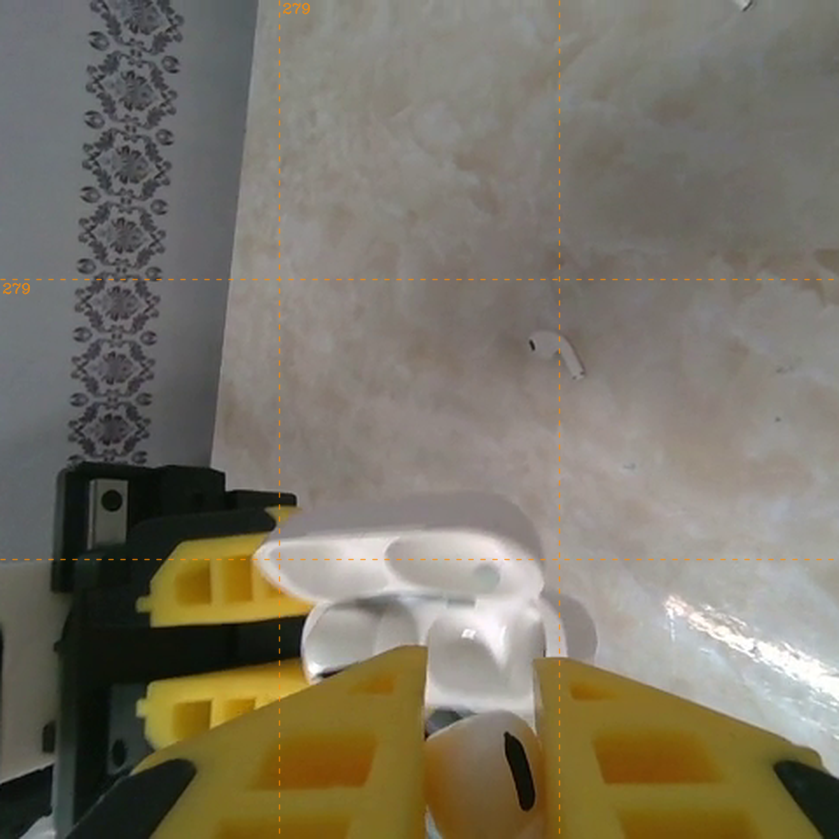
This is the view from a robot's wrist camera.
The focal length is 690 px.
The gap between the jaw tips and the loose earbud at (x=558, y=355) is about 26.8 cm.
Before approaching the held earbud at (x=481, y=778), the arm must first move 0.1 cm left and 0.0 cm down.
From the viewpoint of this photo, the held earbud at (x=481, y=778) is 8.1 cm away.
